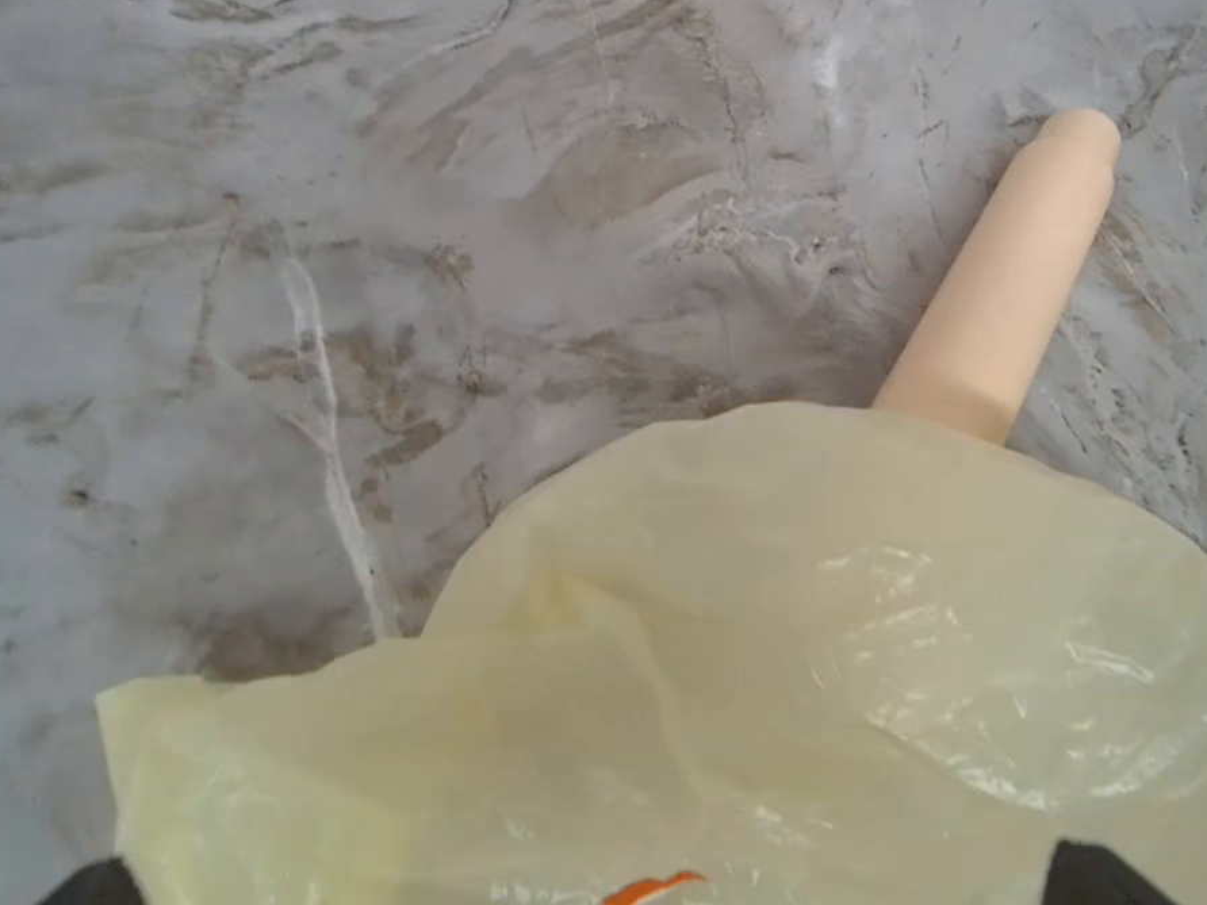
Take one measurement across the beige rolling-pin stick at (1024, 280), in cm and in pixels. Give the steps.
Real size ≈ 3.2 cm
Opposite edges: (962, 247), (1066, 303)
Size in pixels = √((1066 − 962)² + (303 − 247)²) = 118 px
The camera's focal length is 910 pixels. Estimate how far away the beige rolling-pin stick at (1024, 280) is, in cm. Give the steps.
Distance from the camera = focal length × real size ÷ size in pixels = 910 × 3.2 ÷ 118 = 24.7 cm
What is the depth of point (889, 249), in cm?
28.5
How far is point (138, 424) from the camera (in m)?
0.220
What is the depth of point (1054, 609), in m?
0.169
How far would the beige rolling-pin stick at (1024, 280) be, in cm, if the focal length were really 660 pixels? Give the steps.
Distance from the camera = focal length × real size ÷ size in pixels = 660 × 3.2 ÷ 118 = 17.9 cm
